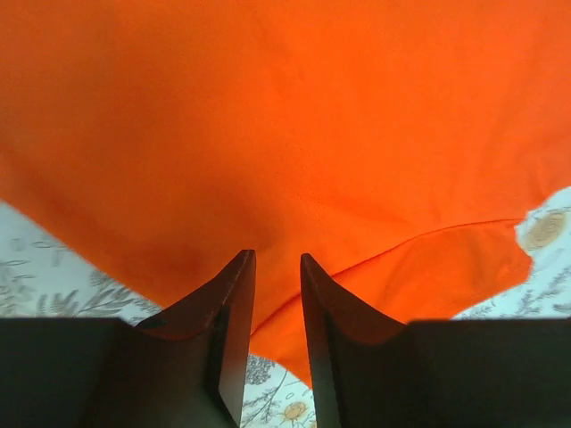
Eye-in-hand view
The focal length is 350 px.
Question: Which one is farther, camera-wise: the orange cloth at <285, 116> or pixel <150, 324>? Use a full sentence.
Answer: In terms of distance to the camera, between the orange cloth at <285, 116> and pixel <150, 324> the larger belongs to the orange cloth at <285, 116>.

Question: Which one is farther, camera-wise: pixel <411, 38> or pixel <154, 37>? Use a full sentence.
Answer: In terms of distance to the camera, between pixel <411, 38> and pixel <154, 37> the larger belongs to pixel <411, 38>.

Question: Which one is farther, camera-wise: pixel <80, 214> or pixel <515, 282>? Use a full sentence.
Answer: In terms of distance to the camera, between pixel <80, 214> and pixel <515, 282> the larger belongs to pixel <515, 282>.

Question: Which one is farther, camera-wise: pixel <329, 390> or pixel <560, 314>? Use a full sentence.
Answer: In terms of distance to the camera, between pixel <329, 390> and pixel <560, 314> the larger belongs to pixel <560, 314>.

